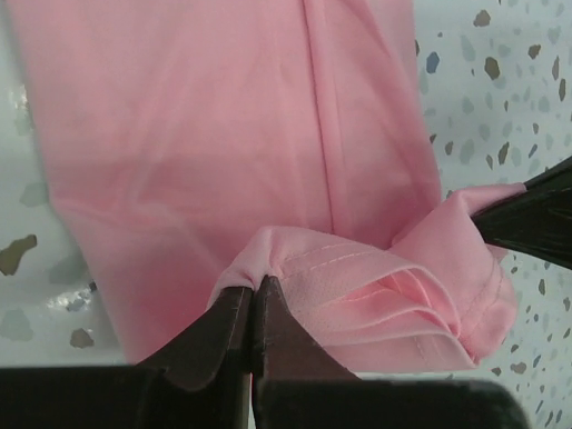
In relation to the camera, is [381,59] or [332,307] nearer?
[332,307]

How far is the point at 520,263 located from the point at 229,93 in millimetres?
322

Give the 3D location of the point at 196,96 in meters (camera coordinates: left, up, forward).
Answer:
(0.044, 0.058, 0.210)

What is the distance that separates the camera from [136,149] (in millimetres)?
197

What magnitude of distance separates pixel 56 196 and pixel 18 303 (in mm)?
49

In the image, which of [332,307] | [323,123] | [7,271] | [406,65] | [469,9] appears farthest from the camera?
[469,9]

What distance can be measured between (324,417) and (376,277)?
12.8 centimetres

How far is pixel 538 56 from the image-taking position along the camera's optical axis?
37.1 centimetres

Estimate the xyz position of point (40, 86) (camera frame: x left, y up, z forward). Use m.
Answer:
(0.101, 0.053, 0.175)

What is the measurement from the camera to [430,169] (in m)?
0.290

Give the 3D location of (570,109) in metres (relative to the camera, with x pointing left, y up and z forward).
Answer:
(-0.272, 0.101, 0.413)

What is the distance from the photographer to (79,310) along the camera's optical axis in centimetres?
19.6

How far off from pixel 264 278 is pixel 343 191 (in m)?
0.137

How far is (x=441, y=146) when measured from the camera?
317 mm

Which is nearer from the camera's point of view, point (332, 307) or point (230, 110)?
point (332, 307)

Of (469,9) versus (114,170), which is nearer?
(114,170)

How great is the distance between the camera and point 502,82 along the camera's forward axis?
34.8 cm

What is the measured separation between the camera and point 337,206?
26.3cm

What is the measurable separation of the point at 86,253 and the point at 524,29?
0.370 metres

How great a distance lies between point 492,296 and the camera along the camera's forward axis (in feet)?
0.647

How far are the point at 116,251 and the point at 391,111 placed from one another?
0.595ft

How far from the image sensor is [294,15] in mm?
234

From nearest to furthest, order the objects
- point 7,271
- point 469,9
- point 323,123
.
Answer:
point 7,271, point 323,123, point 469,9
